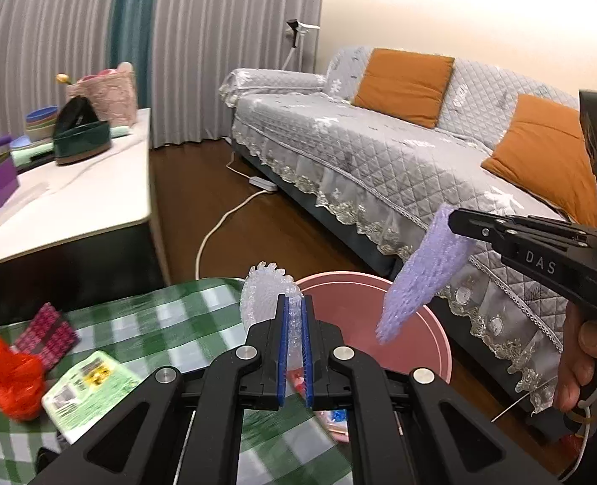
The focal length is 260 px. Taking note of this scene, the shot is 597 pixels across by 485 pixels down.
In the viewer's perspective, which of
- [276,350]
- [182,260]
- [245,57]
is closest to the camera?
[276,350]

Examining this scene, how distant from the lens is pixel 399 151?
1.818 feet

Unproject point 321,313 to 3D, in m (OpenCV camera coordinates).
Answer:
(0.036, 0.112, 0.400)

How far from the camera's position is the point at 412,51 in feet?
3.51

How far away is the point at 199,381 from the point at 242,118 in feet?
4.82

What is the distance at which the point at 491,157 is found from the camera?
20.59 inches

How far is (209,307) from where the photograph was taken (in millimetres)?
265

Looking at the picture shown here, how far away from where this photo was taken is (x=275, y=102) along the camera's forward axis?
107.6 centimetres

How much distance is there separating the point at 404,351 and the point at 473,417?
36.8 cm

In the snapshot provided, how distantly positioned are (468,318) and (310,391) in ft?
1.89

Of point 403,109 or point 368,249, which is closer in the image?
point 368,249

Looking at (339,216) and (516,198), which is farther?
(339,216)

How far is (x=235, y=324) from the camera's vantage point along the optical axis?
252 millimetres

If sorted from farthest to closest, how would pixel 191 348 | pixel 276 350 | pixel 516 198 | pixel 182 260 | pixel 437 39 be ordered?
pixel 437 39
pixel 182 260
pixel 516 198
pixel 191 348
pixel 276 350

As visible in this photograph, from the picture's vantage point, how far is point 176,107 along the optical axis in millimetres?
1644

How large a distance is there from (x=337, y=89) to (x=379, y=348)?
64.34 inches

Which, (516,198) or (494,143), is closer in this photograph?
(516,198)

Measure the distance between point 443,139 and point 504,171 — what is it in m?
0.36

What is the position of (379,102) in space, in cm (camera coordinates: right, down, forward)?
(40.7, -70.2, 111.9)

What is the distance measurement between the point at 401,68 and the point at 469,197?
0.98 m

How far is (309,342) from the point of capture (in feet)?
0.29

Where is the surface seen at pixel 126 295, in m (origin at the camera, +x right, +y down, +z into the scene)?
(-0.201, 0.063, 0.250)

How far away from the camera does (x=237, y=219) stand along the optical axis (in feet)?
3.29
